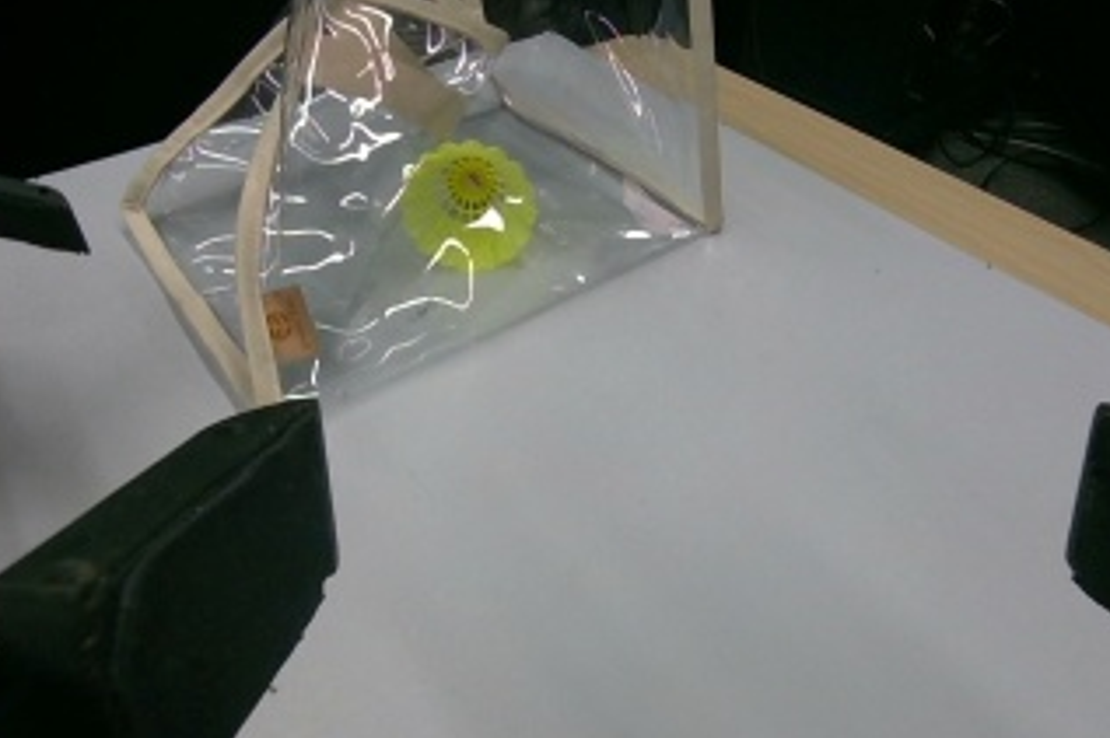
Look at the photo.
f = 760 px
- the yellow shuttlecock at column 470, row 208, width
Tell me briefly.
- About 0.065 metres, judging by the image.
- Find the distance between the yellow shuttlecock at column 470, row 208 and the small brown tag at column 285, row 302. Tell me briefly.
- That's roughly 0.103 metres.
